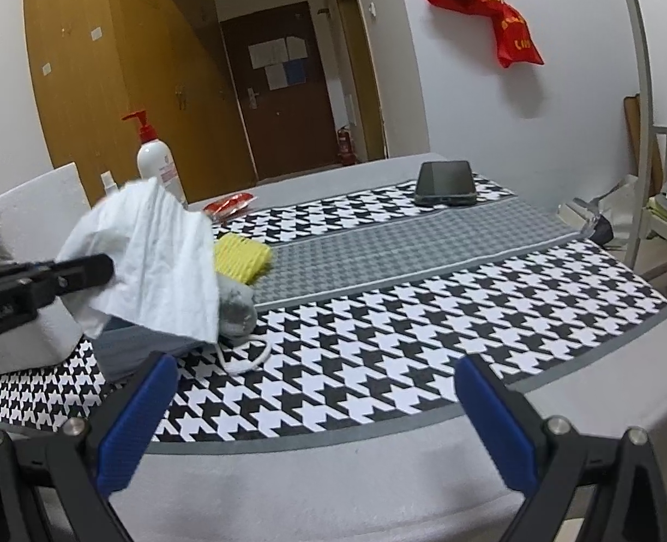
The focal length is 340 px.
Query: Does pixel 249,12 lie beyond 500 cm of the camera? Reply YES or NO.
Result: NO
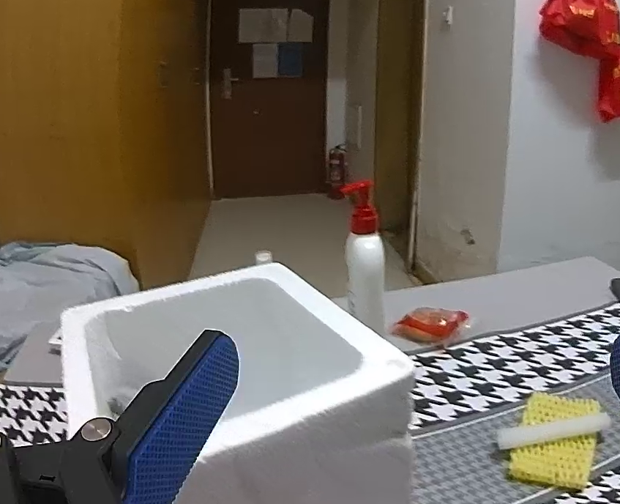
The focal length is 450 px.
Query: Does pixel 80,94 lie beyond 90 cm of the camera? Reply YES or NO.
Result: YES
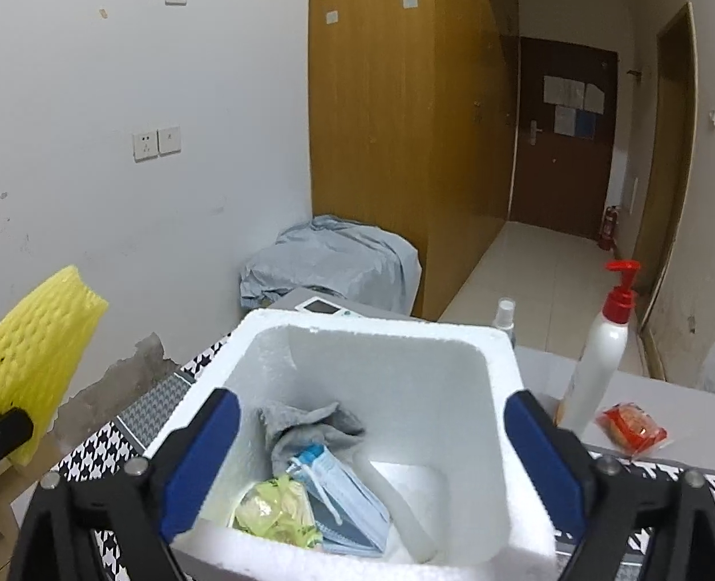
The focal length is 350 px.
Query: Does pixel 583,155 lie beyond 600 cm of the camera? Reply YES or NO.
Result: NO
